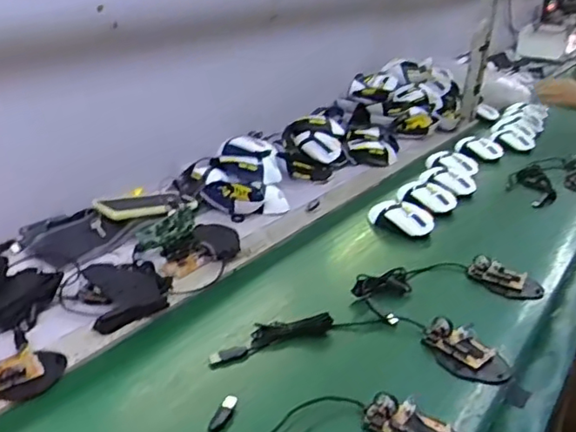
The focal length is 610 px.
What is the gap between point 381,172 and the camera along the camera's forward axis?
52.34 inches

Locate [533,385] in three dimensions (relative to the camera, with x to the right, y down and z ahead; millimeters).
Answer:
(273, 188, 676)

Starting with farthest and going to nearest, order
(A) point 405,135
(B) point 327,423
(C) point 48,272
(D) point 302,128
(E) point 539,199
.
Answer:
(A) point 405,135, (D) point 302,128, (E) point 539,199, (C) point 48,272, (B) point 327,423

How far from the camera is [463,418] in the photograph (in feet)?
2.104

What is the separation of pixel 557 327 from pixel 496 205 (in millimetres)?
507

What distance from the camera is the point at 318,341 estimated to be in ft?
2.496

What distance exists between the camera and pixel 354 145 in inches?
52.39

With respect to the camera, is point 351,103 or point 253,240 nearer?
point 253,240

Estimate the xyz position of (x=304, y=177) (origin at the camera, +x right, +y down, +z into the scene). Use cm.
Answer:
(3.2, -7.7, 120.4)

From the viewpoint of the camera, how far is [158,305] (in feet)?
2.516

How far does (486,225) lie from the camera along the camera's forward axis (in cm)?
126.3

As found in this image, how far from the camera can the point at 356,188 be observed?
49.83 inches

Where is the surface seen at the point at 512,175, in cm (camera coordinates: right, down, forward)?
(48.6, -8.7, 131.3)

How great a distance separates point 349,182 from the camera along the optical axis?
1289 millimetres

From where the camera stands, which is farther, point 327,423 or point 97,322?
point 97,322

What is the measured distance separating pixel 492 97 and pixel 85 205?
1824mm

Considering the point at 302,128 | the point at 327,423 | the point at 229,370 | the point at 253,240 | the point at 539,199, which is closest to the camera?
the point at 327,423

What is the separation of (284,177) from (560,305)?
22.15 inches

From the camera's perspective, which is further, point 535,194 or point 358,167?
point 358,167

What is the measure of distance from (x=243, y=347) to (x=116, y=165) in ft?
1.695

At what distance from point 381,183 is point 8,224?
2.383 ft

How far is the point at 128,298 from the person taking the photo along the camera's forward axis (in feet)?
2.475

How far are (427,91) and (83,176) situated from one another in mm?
1032
